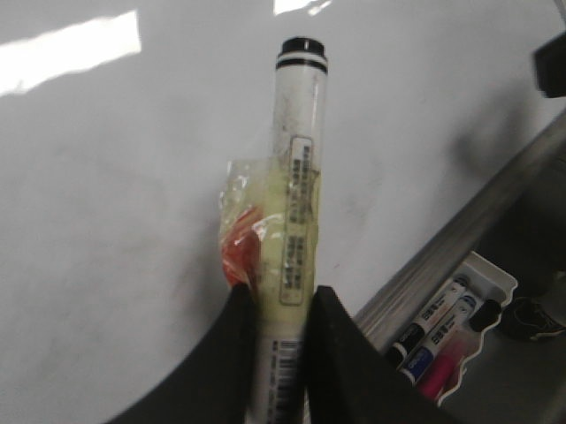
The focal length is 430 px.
Prompt: Judging from the image, how far is the surface at (x=516, y=107) from the surface at (x=104, y=393)?
a. 23.0in
b. 3.4in
c. 6.5in
d. 12.2in
Response: d. 12.2in

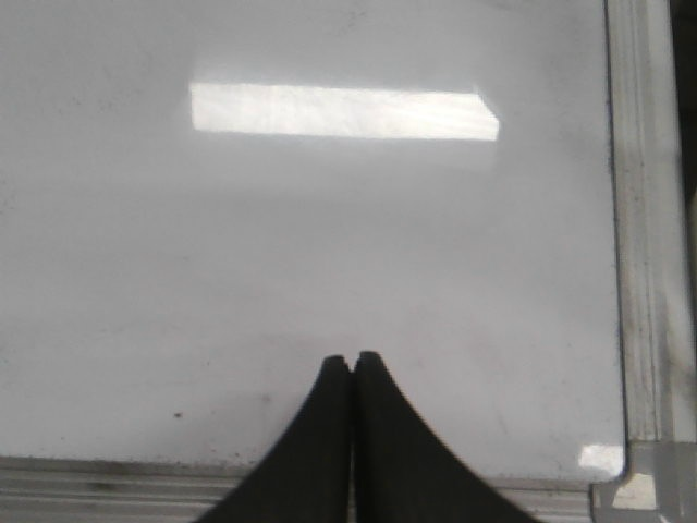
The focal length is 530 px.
Prompt: Judging from the image, how far is the surface at (x=166, y=175) from the surface at (x=89, y=503)?
a. 3.4in
b. 2.3in
Response: a. 3.4in

